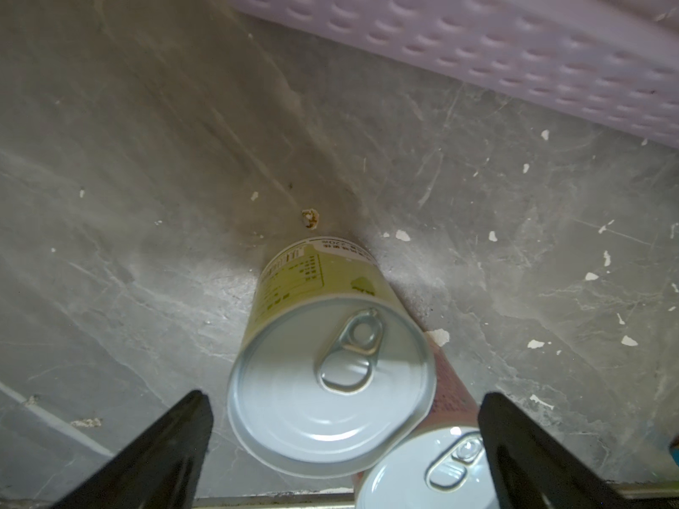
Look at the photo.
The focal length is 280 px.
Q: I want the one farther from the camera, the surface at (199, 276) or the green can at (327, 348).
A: the surface at (199, 276)
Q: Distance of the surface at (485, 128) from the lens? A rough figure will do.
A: 0.14m
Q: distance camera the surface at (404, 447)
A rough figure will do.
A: 0.12m
